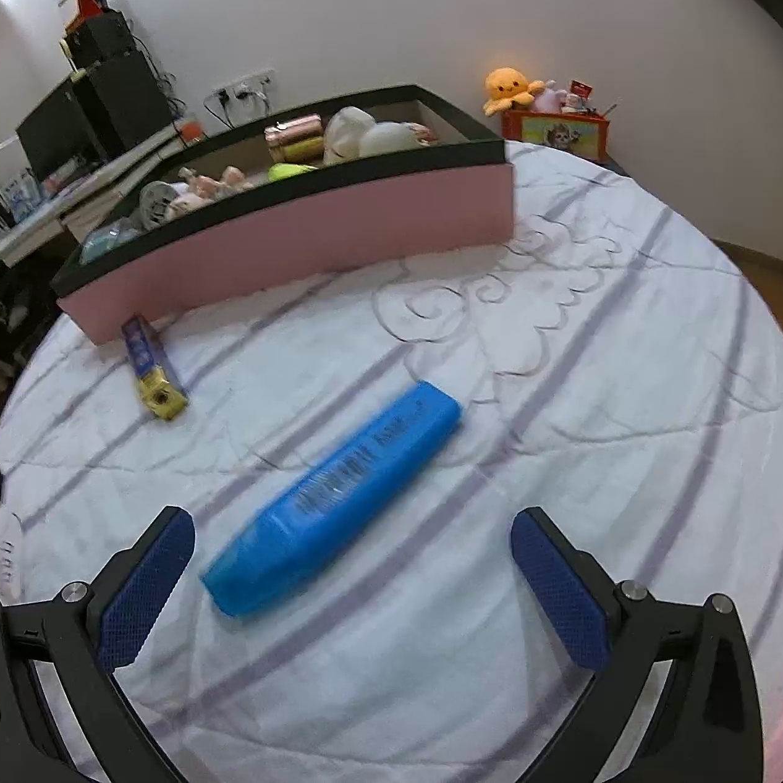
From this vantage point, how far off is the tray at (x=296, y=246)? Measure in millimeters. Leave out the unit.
183
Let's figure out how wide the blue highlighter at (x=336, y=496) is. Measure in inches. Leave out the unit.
1.0
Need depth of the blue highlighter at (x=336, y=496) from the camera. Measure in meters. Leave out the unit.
0.111
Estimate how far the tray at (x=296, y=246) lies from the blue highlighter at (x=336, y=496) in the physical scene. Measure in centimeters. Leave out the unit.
13.2
